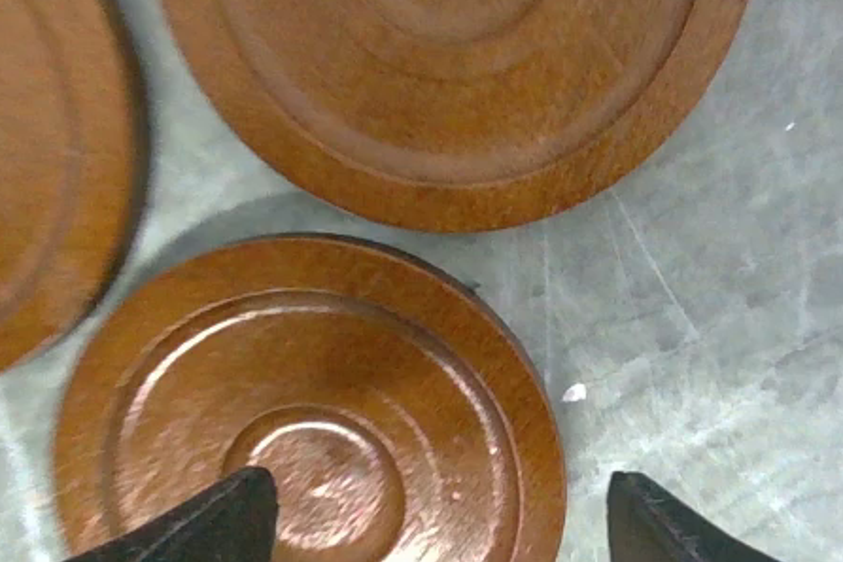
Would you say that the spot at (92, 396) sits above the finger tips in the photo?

Yes

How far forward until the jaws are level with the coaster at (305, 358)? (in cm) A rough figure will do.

3 centimeters

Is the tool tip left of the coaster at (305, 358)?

No

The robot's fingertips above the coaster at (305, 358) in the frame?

No

